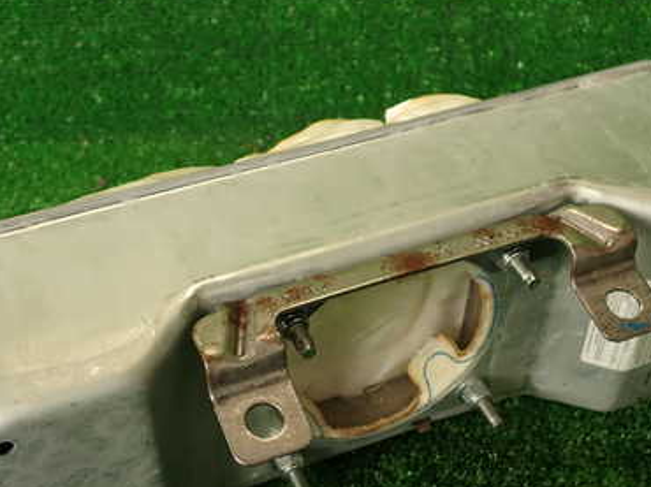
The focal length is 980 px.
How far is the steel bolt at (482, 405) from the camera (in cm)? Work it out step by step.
Edges: (462, 383), (502, 424)
Real size ~ 2.6 cm
Size in pixels = sqrt((502 - 462)**2 + (424 - 383)**2) = 57 px
Depth = focal length * real size / size in pixels = 980 * 2.6 / 57 = 44.7 cm
